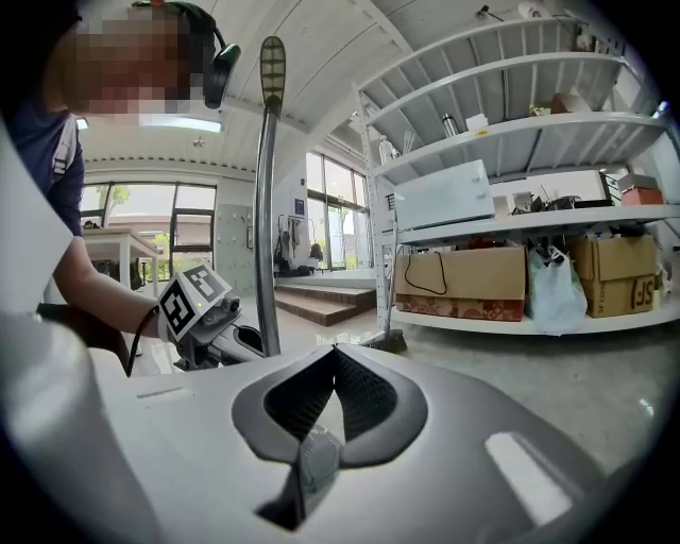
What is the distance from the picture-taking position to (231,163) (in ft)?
8.762

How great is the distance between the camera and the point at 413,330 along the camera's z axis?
951mm

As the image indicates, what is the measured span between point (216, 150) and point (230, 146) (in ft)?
1.018

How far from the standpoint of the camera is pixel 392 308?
85.7 cm

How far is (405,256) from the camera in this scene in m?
0.739

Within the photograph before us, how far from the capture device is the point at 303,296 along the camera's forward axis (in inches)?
75.34

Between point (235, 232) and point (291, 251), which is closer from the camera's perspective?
point (235, 232)

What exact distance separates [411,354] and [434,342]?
0.586ft

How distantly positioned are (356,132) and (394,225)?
494.1cm

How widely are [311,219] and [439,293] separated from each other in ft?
14.653

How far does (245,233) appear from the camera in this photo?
2844 mm

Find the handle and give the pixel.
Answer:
(267,214)

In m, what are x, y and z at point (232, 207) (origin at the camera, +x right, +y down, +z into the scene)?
(-2.037, -1.197, 2.654)

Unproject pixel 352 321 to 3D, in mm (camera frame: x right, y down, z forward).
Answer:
(110, 411, 1250)

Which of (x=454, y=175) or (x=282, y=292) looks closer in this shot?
(x=454, y=175)

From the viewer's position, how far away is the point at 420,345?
75.2 cm

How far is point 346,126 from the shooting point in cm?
366.0

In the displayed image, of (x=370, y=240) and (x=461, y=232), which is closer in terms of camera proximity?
(x=461, y=232)
